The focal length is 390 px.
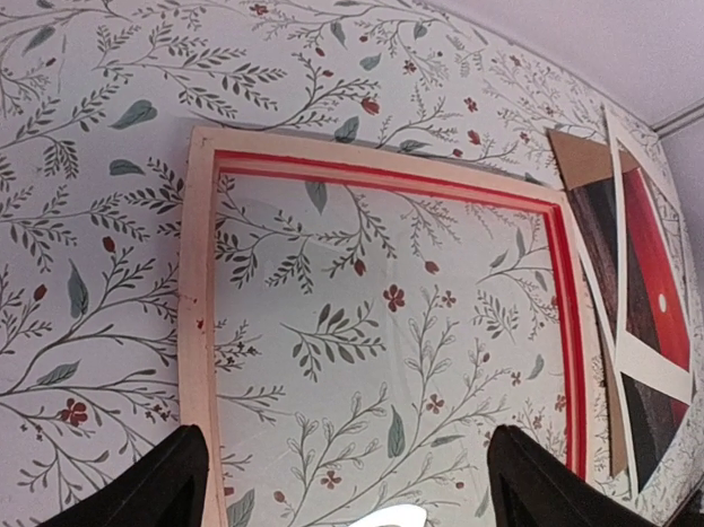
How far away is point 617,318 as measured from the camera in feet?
1.184

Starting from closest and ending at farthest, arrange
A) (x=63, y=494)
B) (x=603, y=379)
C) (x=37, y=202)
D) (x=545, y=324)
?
1. (x=63, y=494)
2. (x=37, y=202)
3. (x=545, y=324)
4. (x=603, y=379)

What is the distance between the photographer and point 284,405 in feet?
0.685

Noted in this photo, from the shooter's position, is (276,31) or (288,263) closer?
(288,263)

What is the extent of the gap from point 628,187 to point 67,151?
0.634m

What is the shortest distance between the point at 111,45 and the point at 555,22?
0.512 m

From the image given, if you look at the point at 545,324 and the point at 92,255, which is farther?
the point at 545,324

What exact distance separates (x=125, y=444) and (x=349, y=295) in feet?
0.527

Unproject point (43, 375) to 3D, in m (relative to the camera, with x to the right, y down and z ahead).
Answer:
(-0.166, 0.062, 0.156)

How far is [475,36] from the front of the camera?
379mm

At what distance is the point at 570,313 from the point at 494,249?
10.2 cm

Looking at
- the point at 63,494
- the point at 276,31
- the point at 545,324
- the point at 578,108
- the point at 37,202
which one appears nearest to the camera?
the point at 63,494

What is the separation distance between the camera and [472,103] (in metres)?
0.340

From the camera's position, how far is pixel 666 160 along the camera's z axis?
59.7 cm

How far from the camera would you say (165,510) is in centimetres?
6.9

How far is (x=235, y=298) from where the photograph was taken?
8.34 inches

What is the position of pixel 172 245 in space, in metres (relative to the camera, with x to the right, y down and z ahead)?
(-0.102, -0.010, 0.203)

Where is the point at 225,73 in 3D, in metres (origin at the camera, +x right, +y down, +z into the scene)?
(-0.090, -0.134, 0.241)

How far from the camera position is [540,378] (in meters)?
0.295

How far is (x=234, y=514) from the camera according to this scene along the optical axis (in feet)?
0.593

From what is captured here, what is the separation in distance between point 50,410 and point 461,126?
0.371m

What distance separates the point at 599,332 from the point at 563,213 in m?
0.137

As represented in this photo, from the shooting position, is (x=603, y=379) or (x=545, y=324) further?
(x=603, y=379)
